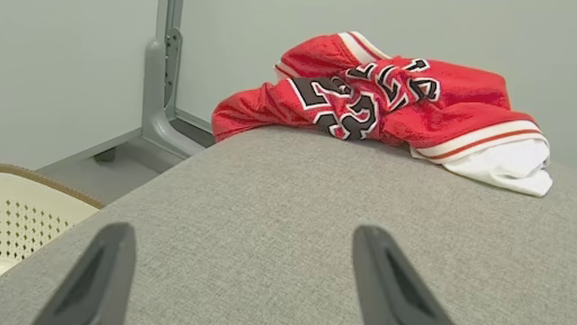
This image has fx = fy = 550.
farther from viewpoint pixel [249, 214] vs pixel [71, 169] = Pixel [71, 169]
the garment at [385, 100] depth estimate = 18.9 inches
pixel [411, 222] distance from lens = 15.0 inches
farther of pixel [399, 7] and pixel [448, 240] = Pixel [399, 7]
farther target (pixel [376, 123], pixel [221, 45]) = Pixel [221, 45]
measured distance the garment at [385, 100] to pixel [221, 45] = 24.6 inches
